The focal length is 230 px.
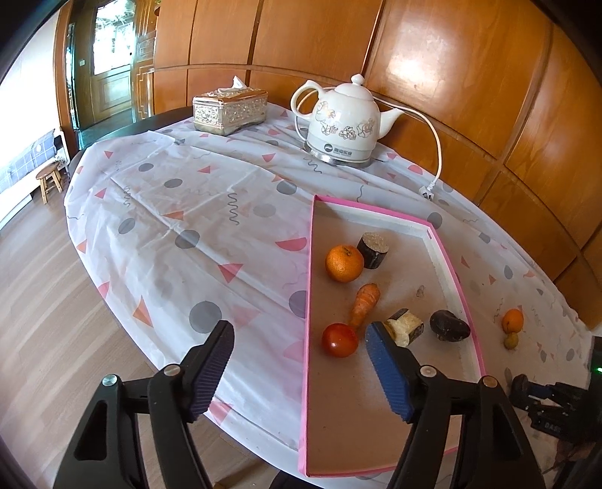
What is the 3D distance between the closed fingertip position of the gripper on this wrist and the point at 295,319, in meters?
0.08

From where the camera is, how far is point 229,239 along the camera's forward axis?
25.8 centimetres

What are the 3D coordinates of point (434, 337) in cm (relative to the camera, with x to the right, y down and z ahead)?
(14.9, 8.3, 21.6)

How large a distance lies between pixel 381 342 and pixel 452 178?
551mm

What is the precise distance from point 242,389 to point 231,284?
3.97 inches

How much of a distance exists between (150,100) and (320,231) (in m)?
1.43

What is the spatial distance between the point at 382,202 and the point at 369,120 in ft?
0.57

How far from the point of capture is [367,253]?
0.829 feet

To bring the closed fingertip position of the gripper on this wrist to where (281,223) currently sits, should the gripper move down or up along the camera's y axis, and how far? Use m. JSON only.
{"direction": "up", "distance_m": 0.084}

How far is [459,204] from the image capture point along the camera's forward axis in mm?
447

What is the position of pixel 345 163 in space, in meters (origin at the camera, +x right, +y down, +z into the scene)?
(0.096, -0.204, 0.444)

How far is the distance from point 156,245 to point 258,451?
240 millimetres

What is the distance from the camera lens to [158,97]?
84.5 centimetres

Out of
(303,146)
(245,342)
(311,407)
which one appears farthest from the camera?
(303,146)

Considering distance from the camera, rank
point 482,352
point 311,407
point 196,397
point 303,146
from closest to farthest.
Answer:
point 196,397
point 311,407
point 482,352
point 303,146

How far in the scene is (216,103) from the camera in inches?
16.02

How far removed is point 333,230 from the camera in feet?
0.97

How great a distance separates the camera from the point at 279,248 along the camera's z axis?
26.3 centimetres

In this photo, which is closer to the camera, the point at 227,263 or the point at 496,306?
the point at 227,263

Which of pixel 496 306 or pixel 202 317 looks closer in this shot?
pixel 202 317

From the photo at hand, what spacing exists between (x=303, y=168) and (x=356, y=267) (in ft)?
0.81

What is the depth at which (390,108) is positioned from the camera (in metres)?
0.44

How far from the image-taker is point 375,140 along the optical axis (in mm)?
420

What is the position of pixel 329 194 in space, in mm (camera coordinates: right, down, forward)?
(48, -109, 359)

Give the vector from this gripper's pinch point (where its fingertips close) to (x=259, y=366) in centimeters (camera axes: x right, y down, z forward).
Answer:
(-3.3, 5.2, 4.5)

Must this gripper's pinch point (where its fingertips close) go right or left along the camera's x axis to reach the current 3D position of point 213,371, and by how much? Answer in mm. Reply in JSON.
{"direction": "left", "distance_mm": 34}

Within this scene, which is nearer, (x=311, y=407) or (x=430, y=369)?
(x=430, y=369)
